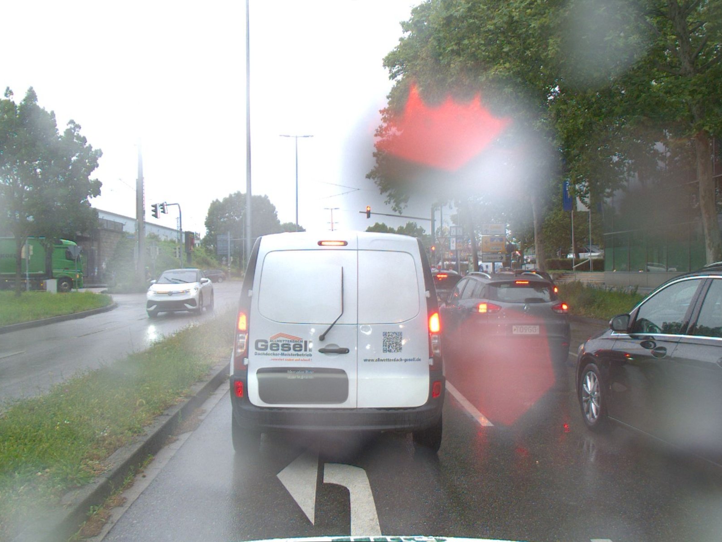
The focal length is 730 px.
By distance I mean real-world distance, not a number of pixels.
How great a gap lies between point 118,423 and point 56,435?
63 cm

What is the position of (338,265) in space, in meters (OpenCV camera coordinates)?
(-0.17, -0.04, 5.60)

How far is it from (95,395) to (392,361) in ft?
12.0

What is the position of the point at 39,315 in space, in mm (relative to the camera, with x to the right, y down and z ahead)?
(-10791, 1419, 24302)

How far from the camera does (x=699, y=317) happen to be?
17.9ft

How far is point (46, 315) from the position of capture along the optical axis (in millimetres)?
24778

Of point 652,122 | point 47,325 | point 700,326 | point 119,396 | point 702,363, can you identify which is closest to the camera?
point 702,363

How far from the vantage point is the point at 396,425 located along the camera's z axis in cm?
549

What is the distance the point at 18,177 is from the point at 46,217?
1915mm

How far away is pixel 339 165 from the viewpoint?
5.66 m

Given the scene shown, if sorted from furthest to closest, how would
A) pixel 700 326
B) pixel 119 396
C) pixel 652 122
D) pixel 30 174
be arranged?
pixel 30 174 > pixel 652 122 > pixel 119 396 > pixel 700 326

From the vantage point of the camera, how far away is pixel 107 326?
846 inches

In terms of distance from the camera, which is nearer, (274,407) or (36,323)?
(274,407)

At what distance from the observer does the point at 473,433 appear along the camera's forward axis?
18.2 feet

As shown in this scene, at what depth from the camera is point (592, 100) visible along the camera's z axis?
21.9 meters

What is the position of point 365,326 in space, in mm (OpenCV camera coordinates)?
(36, 406, 5575)

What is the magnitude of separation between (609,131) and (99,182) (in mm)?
20911

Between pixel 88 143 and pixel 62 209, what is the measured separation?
3.05 meters

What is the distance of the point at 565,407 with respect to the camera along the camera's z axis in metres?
11.5

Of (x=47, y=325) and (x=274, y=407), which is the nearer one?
(x=274, y=407)

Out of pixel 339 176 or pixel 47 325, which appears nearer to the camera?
pixel 339 176

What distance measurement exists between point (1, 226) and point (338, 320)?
29.1 metres

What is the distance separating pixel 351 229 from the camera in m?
5.69
